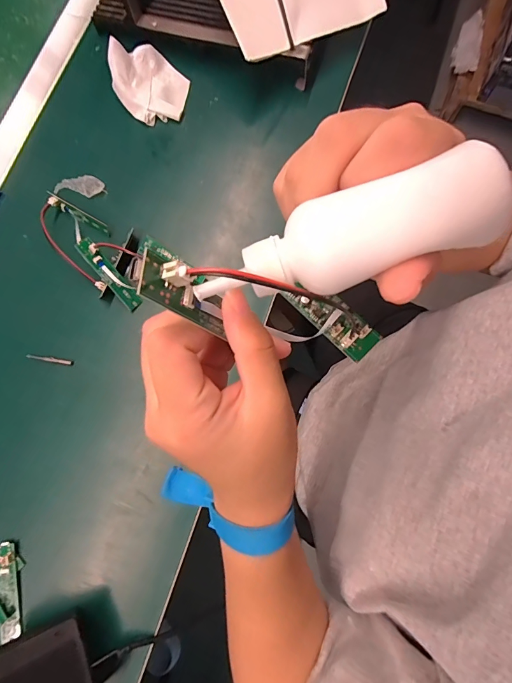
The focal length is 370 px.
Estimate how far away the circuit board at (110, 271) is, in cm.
38.6
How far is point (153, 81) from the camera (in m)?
0.415
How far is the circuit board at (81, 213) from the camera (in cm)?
41.5
